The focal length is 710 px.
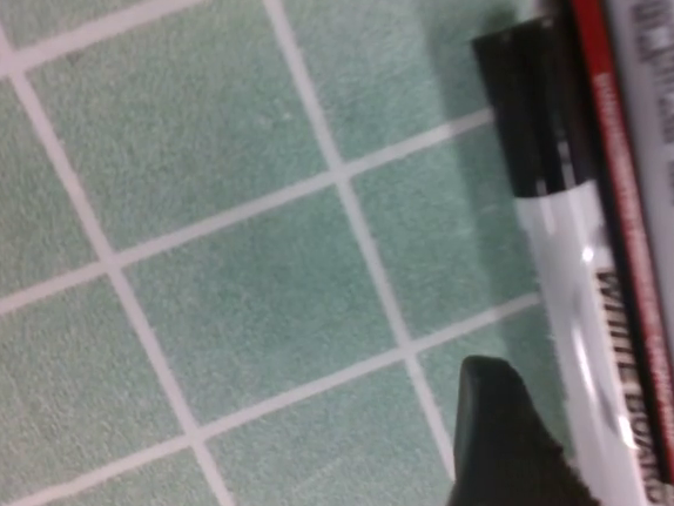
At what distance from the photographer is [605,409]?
0.434ft

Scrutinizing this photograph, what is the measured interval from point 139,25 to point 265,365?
6.6cm

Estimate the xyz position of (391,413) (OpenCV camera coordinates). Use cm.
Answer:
(1.1, 3.3, 14.3)

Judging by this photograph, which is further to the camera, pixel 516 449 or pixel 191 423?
pixel 191 423

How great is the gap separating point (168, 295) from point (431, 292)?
5.1 cm

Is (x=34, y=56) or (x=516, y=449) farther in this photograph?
(x=34, y=56)

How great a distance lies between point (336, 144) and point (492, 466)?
2.81 inches

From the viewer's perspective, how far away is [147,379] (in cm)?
13.6

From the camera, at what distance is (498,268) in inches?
5.50

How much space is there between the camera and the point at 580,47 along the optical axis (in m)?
0.122

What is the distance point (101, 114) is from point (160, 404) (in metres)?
0.055

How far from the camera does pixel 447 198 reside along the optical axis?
0.447 feet

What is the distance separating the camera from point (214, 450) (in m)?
0.141

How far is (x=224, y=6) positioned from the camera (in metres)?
0.126

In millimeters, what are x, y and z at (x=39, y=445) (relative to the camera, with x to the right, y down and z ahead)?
(-57, 37, 137)

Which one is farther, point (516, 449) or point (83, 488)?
point (83, 488)

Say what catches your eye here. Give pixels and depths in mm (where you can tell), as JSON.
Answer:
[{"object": "thin dark-red pencil", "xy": [621, 218], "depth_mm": 126}, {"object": "pen", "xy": [586, 312]}]

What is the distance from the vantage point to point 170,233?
0.132 meters
